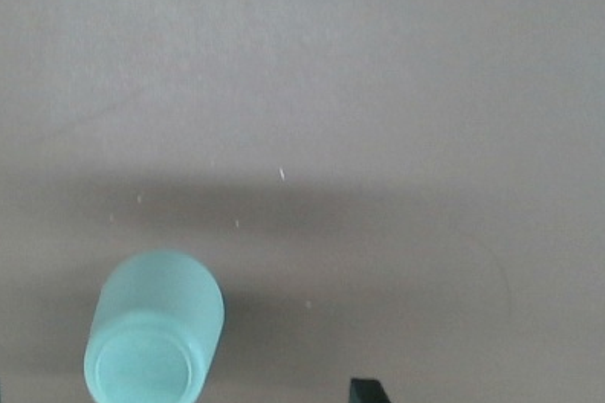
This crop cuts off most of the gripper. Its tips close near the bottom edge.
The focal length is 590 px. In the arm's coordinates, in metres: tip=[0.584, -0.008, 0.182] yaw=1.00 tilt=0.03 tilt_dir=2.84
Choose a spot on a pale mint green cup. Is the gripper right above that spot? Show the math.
Pale mint green cup: pixel (153, 336)
Spot straight below the gripper: (200, 252)
Gap right in the picture ≈ -0.018 m
Gap up in the picture ≈ -0.020 m
Picture right, in the arm's axes = (cos(yaw), sin(yaw)) = (cos(1.00), sin(1.00)) = (0.540, 0.841)
Picture up, in the arm's axes = (-sin(yaw), cos(yaw)) = (-0.841, 0.540)
Move = gap right · picture right + gap up · picture up = -0.018 · (0.540, 0.841) + (-0.020) · (-0.841, 0.540) = (0.007, -0.026) m
Target = tip + move = (0.584, -0.008) + (0.007, -0.026) = (0.591, -0.034) m
Distance to move = √(0.007² + (-0.026)²) = 0.027 m
Lined up (within 0.02 m)? 0.027 ≥ 0.02, so no
